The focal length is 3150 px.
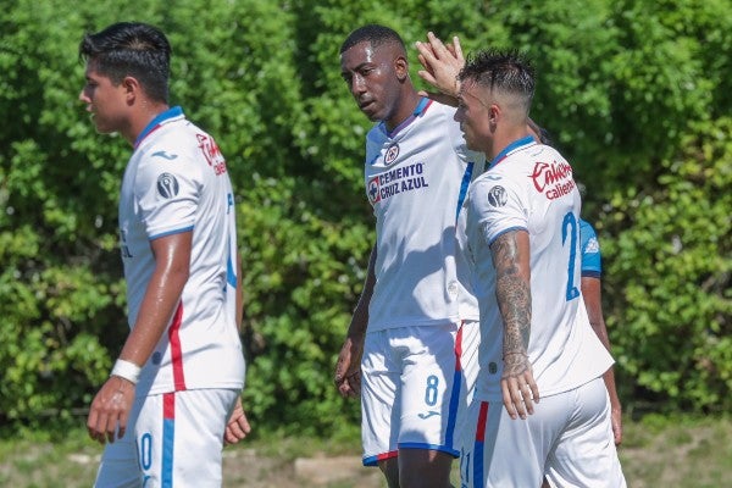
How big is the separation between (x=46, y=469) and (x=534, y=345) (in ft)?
29.5

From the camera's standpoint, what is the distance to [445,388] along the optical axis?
12.7 metres

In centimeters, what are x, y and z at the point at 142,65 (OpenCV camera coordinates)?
(-81, -64, 1134)

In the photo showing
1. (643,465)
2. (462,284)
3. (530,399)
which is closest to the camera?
(530,399)

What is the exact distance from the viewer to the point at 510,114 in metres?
11.1

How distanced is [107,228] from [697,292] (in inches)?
153

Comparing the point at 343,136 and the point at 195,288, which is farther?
the point at 343,136

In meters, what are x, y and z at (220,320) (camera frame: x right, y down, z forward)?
(-0.52, 0.27, 11.16)

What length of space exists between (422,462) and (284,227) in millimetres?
7460

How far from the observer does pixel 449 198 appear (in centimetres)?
1279

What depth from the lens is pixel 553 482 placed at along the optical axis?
11203 mm

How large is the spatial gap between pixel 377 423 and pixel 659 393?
26.2ft

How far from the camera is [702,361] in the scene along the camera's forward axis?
20094 mm

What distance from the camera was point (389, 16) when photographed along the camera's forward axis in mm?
19109

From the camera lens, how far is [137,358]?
10.4 m

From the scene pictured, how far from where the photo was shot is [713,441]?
19.5 metres

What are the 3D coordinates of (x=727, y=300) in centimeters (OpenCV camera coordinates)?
(230, 36, 2002)

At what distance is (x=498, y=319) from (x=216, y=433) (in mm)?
1054

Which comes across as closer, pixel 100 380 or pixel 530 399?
pixel 530 399

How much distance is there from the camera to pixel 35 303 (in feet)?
66.7

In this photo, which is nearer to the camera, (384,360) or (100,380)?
(384,360)

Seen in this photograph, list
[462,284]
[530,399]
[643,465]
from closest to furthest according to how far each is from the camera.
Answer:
[530,399]
[462,284]
[643,465]

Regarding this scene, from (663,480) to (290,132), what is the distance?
3541 millimetres
